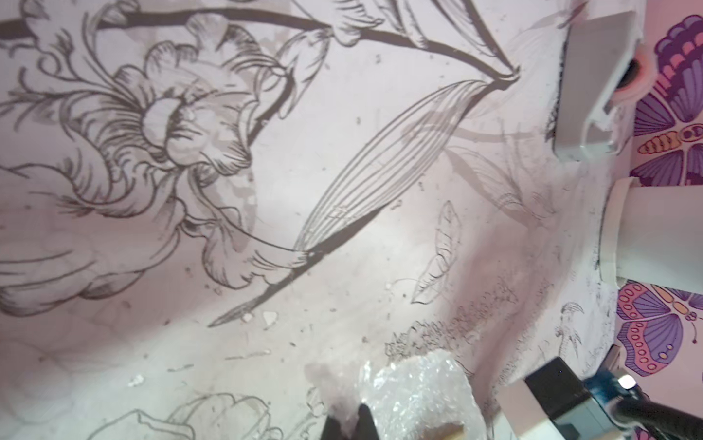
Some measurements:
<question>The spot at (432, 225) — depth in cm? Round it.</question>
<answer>Around 20 centimetres.</answer>
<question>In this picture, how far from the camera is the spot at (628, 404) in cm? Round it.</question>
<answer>Around 17 centimetres.</answer>
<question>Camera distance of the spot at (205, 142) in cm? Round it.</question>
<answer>Around 11 centimetres.</answer>
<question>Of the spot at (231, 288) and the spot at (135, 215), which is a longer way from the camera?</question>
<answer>The spot at (231, 288).</answer>
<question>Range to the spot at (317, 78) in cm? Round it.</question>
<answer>Around 14 centimetres.</answer>
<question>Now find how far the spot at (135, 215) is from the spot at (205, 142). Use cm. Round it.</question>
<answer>Around 3 centimetres.</answer>
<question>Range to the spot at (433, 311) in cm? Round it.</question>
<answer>Around 20 centimetres.</answer>
